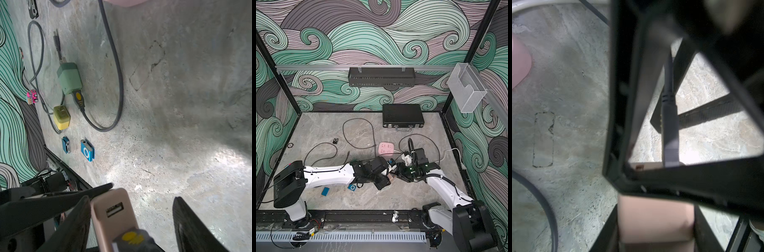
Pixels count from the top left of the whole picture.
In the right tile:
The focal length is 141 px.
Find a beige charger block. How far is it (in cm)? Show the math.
Position in the image: (654, 218)
Edge pixels: (617, 222), (694, 223)
Size in pixels = sqrt((694 - 617)**2 + (223 - 222)**2) = 77 px
Physical size ~ 4.0 cm
Depth = focal length * physical size / size in pixels = 141 * 4.0 / 77 = 7.3 cm
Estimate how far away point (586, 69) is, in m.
0.167
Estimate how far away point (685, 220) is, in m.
0.074
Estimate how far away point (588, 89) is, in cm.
16.4
